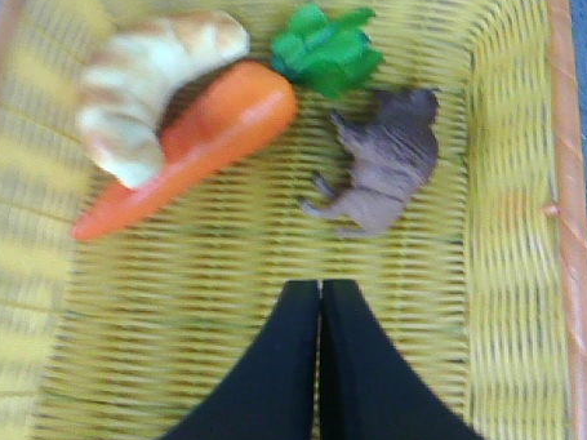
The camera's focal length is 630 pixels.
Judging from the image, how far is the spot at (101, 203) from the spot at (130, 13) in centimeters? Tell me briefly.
About 11.6 cm, straight-line.

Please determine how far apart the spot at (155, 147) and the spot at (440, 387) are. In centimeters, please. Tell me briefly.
Roughly 18.8 cm in a straight line.

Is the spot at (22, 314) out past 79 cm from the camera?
no

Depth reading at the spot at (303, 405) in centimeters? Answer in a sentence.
It's about 7.7 cm away.

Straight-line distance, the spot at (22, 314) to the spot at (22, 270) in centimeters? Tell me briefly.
Just about 2.2 cm.

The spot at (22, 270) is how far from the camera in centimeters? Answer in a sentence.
That's 32.8 cm.

